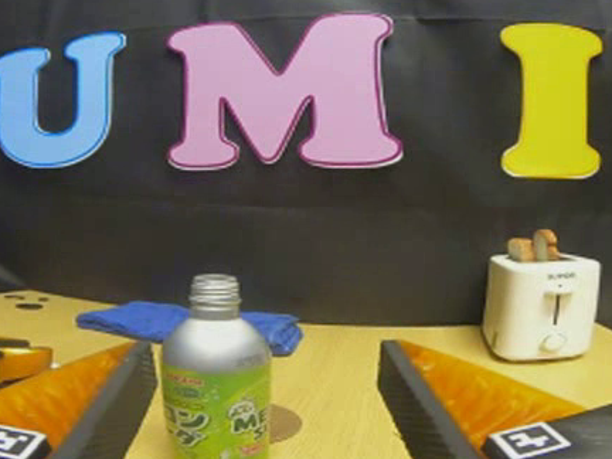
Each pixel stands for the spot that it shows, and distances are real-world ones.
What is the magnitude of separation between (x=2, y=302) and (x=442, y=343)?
83.4 cm

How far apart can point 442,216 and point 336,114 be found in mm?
234

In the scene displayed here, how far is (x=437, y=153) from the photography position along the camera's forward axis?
1.998 ft

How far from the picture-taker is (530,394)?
100 millimetres

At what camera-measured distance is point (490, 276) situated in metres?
0.602

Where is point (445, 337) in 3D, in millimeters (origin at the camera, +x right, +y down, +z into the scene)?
(215, 188, 610)

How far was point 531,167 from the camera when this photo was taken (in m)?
0.589

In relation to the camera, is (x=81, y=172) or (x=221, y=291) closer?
(x=221, y=291)

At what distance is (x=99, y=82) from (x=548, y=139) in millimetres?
761

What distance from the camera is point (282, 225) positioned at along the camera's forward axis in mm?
659

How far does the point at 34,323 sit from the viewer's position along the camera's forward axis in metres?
0.606

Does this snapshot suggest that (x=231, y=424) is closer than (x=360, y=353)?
Yes

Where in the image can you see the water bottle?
(216, 386)

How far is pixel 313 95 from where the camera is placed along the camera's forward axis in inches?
24.19

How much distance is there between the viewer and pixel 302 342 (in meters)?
0.609

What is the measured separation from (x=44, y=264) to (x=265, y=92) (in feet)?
1.916

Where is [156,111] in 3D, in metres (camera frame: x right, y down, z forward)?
(-0.244, -0.220, 0.652)

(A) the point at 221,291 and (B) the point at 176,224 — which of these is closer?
(A) the point at 221,291
